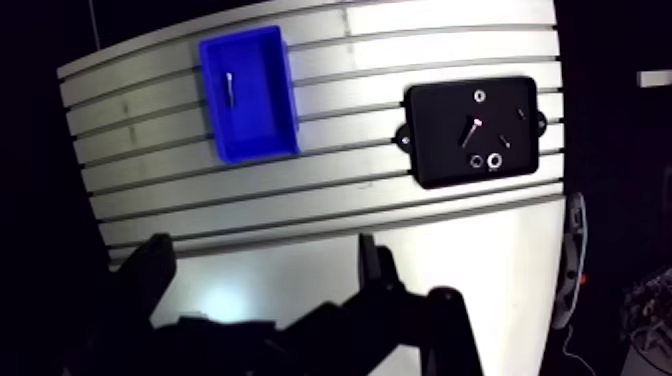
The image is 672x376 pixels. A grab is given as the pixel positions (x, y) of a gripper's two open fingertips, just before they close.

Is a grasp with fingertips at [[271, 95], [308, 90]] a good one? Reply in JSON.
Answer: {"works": true}

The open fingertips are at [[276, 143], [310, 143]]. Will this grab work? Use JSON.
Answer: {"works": false, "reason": "off_balance"}

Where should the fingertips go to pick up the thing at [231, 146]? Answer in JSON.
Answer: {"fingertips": [[269, 88], [307, 76]]}

